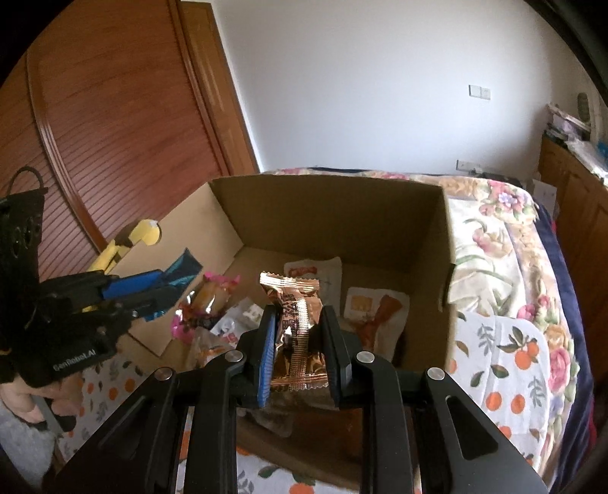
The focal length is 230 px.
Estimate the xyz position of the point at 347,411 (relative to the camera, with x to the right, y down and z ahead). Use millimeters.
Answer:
(41, 131, 157)

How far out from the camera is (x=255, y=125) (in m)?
1.88

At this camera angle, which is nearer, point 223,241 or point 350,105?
point 223,241

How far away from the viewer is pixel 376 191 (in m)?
0.22

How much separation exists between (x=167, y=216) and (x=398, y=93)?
168.9 centimetres

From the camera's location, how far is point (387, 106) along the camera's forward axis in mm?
1355

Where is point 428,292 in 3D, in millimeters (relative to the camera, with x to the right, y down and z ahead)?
(101, 31, 159)

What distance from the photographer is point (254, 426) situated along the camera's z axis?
171mm

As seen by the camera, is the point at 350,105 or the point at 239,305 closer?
the point at 239,305

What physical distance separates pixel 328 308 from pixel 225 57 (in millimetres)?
2218

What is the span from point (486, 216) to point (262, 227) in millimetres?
847

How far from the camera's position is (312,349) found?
107 millimetres

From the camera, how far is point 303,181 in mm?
249

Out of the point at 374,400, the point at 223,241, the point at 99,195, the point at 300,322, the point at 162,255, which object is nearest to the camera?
the point at 374,400

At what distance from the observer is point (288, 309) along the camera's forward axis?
0.11 meters

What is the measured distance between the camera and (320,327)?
0.11 metres

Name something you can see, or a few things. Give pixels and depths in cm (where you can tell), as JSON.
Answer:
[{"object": "floral bedspread", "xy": [505, 244]}, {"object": "pink-ended packet", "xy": [206, 299], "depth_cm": 26.5}, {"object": "orange label", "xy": [374, 307], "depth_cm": 22.4}, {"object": "open cardboard box", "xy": [334, 212], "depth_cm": 25.7}, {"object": "copper-brown snack packet", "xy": [297, 323], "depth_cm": 10.8}]

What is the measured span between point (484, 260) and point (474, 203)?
0.33 metres
